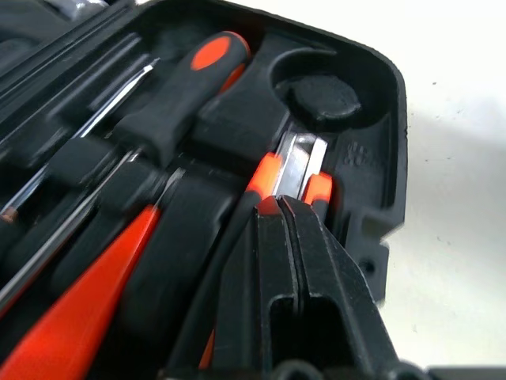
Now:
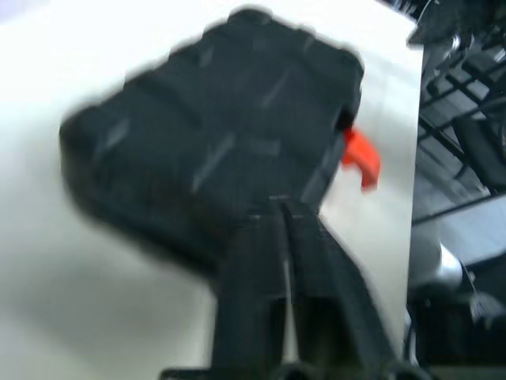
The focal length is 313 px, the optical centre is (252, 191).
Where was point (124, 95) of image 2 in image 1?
out of view
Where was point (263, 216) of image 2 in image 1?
on the gripper
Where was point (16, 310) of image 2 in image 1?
out of view
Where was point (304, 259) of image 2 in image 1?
on the gripper
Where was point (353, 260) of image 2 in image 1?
on the gripper
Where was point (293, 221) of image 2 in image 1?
on the gripper
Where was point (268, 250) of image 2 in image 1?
on the gripper
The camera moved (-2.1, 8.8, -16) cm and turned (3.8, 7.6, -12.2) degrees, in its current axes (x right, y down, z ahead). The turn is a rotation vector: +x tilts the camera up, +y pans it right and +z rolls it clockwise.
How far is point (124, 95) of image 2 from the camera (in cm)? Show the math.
Match in image 1: out of view, so can't triangulate
Estimated depth ≈ 16.0 cm
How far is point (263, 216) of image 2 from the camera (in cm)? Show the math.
Match in image 1: it moves with the camera, so can't triangulate
Estimated depth ≈ 7.7 cm
